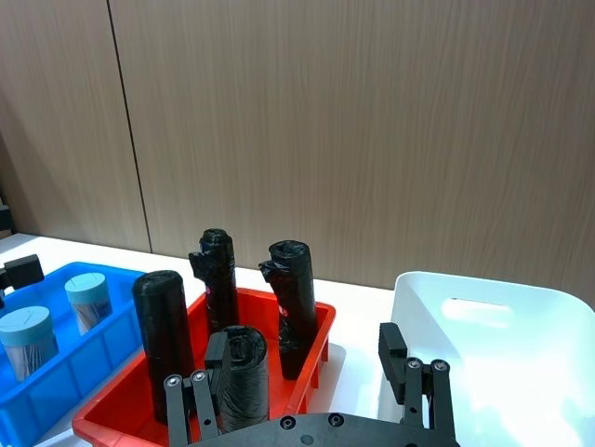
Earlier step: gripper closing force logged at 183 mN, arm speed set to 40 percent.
Looking at this photo, what's the depth of the point seen at x=88, y=299? Answer: Roughly 0.474 metres.
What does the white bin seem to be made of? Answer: It seems to be made of plastic.
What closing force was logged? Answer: The logged closing force was 183 mN.
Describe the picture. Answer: A robot gripper is over a white table holding a blue bin with lidded containers, a red bin with black plastic rolls, and an empty-looking white bin, in front of a wood-grain panel.
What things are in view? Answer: Black rolls, lidded containers, three bins, gripper, table, wood-grain panel
Of the point at x=70, y=376 and the point at x=172, y=279, which sits deeper in the scene? Answer: The point at x=70, y=376.
